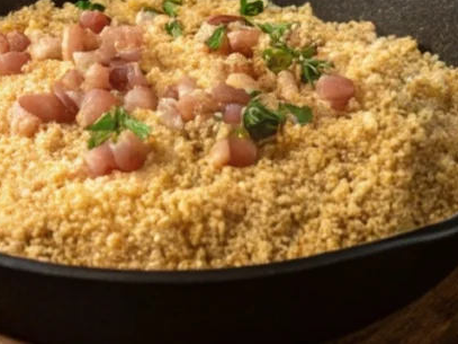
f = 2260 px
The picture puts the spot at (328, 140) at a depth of 728 mm.
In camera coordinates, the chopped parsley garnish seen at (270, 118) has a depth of 724 mm.
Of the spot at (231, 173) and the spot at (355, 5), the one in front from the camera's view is the spot at (231, 173).
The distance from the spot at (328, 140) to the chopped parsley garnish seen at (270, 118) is 20 mm.
